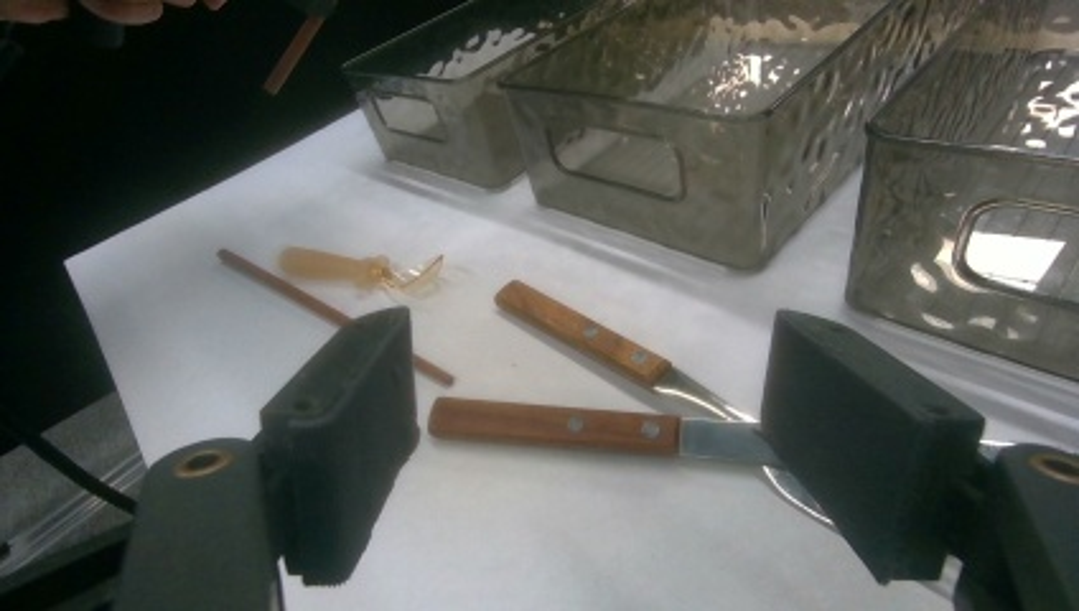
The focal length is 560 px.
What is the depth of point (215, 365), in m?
0.301
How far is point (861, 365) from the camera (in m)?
0.077
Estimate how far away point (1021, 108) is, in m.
0.294
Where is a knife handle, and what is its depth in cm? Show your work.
Position in the image: (466, 418)
Endpoints: (431, 416), (677, 435)
Span in the image = sqrt((677 - 431)^2 + (435 - 416)^2) = 247 px
Real span ≈ 9.5 cm
Distance from the camera = focal length * real span / span in the image = 560 * 9.5 / 247 = 21.5 cm
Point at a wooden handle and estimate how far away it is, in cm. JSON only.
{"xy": [624, 355], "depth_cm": 22.0}
